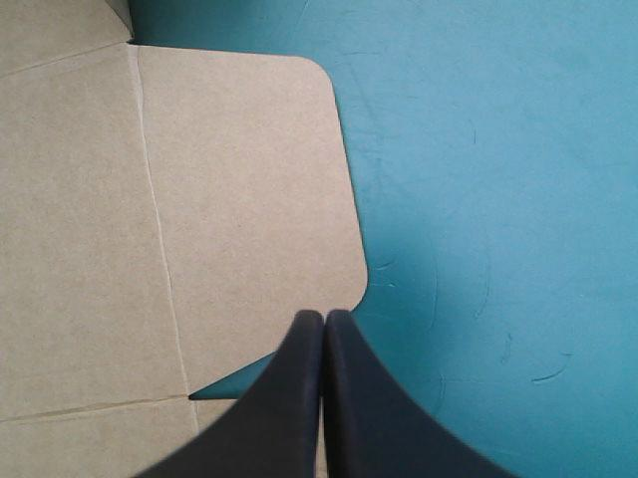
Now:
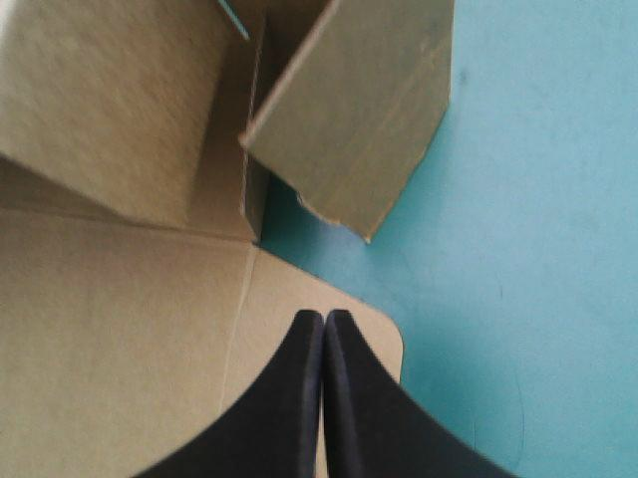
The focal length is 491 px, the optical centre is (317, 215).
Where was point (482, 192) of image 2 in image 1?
[462, 22]
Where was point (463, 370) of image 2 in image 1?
[426, 224]
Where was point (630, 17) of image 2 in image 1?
out of view
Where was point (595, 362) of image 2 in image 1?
[570, 212]
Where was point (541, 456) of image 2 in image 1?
[504, 309]
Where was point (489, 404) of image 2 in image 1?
[452, 258]
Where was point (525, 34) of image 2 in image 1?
out of view
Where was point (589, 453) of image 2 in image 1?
[555, 306]
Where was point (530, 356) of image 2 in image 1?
[500, 206]
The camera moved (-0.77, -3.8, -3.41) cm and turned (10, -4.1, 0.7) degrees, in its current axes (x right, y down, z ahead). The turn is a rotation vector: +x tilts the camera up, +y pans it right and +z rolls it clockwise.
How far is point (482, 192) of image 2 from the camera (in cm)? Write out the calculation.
In image 1: (462, 22)
Lens distortion: small
With the camera's turn undone = (462, 22) rotated by (-10, 4.1, -0.7) degrees = (491, 110)
Shift in y = 110 - 192 = -82 px
Pixels from centre = 110 - 215 = -105 px
Depth = (focal length * move down - pixels from centre * move ahead) / shift = (491 * (-3.8) - (-105) * (-3.41)) / (-82) = (-1865.8 - 358.05) / (-82) = -2223.85 / (-82) = 27.1 cm
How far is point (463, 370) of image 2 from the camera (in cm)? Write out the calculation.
In image 1: (426, 224)
Lens distortion: small
With the camera's turn undone = (426, 224) rotated by (-10, 4.1, -0.7) degrees = (467, 310)
Shift in y = 310 - 370 = -60 px
Pixels from centre = 310 - 215 = 95 px
Depth = (focal length * move down - pixels from centre * move ahead) / shift = (491 * (-3.8) - 95 * (-3.41)) / (-60) = (-1865.8 - (-323.95)) / (-60) = -1541.85 / (-60) = 25.7 cm
